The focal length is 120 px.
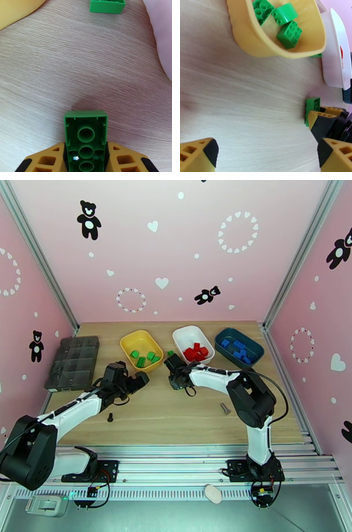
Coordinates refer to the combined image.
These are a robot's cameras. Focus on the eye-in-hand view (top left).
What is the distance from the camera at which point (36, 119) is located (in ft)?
0.34

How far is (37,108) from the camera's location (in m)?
0.10

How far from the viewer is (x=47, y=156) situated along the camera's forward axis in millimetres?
66

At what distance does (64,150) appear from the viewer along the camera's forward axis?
0.07 metres

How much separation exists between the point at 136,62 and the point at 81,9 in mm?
78

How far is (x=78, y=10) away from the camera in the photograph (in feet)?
0.34

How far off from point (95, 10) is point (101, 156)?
0.427 ft

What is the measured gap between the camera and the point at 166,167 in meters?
0.11

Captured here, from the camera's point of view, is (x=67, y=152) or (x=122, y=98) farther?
(x=122, y=98)

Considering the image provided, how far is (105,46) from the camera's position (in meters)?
0.10

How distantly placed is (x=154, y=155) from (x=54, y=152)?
12.1 centimetres

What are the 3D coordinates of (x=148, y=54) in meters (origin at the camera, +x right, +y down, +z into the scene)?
(0.064, -0.033, 0.106)

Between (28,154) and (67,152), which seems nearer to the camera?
(67,152)

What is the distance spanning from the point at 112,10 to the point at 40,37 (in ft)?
0.24

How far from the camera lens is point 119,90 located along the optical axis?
0.345 ft

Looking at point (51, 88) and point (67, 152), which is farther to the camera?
point (51, 88)

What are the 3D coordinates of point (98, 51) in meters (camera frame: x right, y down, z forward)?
(0.012, -0.031, 0.104)
